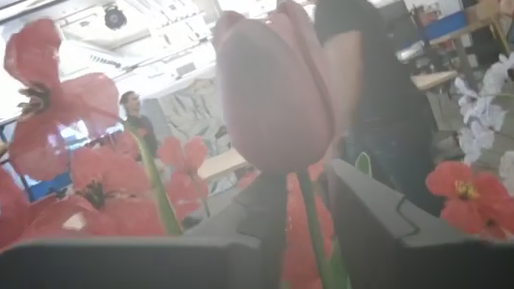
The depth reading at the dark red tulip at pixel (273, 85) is 9.0 centimeters.
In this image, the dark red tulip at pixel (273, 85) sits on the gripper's left.
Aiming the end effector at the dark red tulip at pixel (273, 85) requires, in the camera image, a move up.
